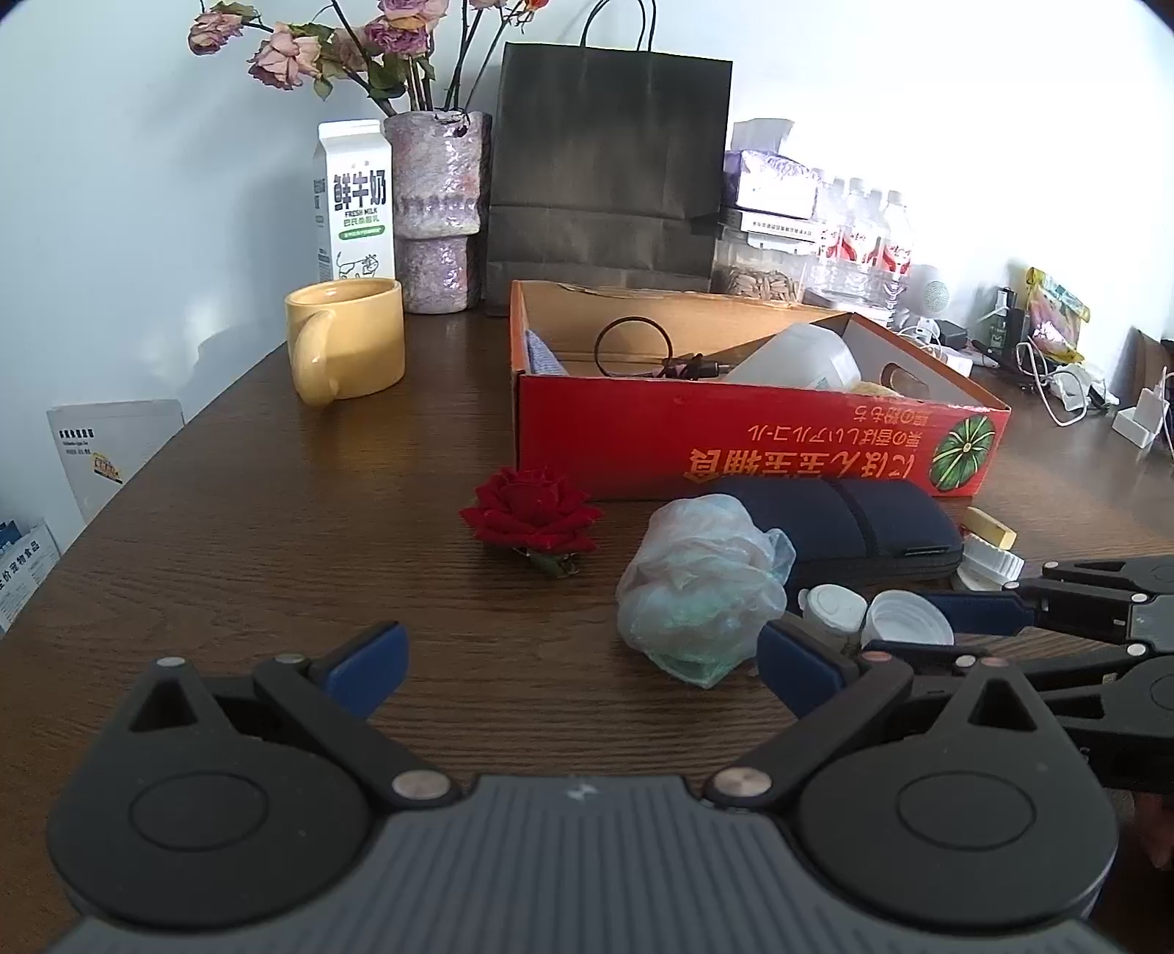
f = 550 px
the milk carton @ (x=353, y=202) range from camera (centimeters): 46.9
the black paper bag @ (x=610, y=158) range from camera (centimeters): 51.7
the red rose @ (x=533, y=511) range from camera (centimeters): 23.0
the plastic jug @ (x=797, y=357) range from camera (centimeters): 31.7
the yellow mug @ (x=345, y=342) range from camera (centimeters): 35.8
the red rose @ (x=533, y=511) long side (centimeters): 5.3
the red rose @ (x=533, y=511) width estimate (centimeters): 3.7
